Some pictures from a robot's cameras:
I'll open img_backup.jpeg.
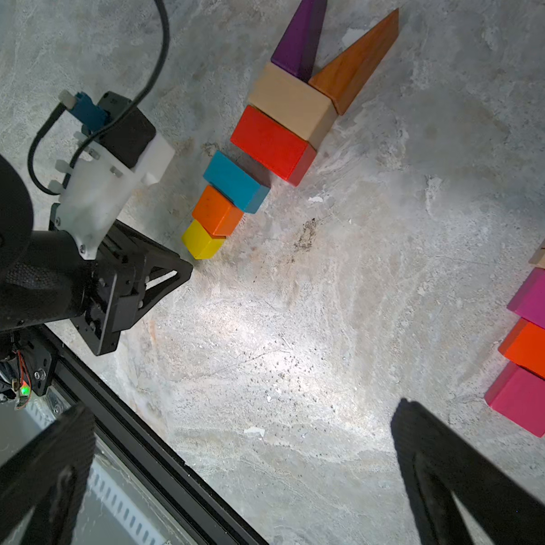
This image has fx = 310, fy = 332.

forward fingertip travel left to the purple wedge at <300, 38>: 21 cm
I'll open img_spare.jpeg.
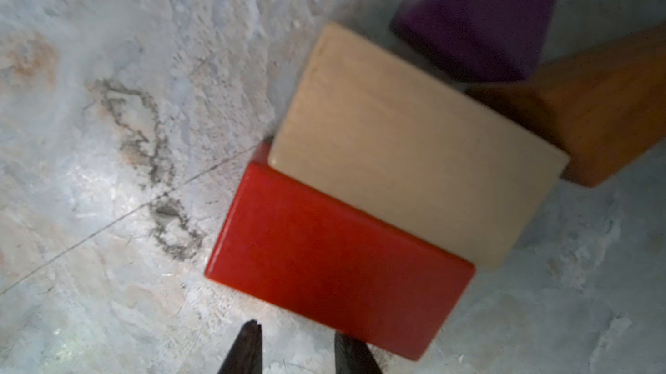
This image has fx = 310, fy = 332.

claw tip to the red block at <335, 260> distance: 4 cm
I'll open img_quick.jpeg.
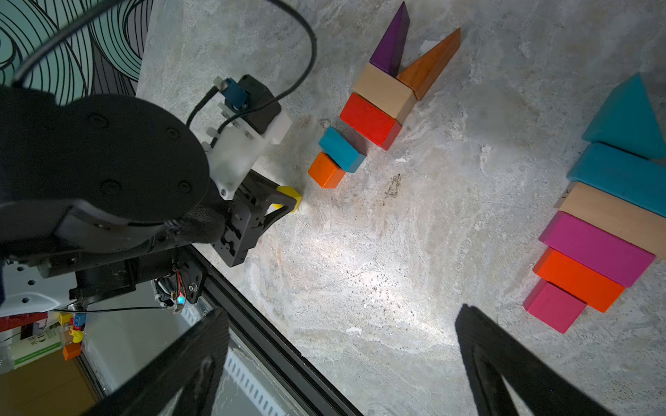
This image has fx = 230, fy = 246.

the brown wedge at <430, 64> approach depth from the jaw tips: 20 cm
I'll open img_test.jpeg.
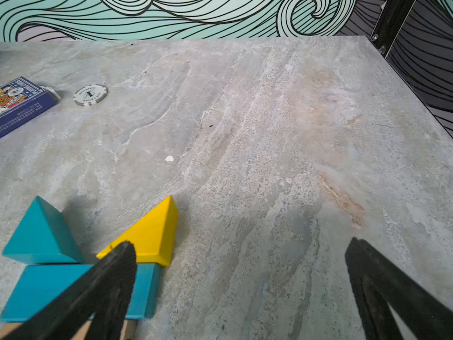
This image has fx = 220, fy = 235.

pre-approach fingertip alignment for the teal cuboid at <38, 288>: Left: 12 cm, down: 5 cm
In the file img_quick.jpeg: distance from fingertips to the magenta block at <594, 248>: 22 cm
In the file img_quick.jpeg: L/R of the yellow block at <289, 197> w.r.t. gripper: Left
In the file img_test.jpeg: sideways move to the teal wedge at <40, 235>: Left: 13 cm
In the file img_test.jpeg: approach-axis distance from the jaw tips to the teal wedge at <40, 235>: 4 cm
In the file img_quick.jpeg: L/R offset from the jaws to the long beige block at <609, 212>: Right: 21 cm
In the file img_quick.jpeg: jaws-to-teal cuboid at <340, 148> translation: Right: 0 cm, up: 2 cm, forward: 20 cm
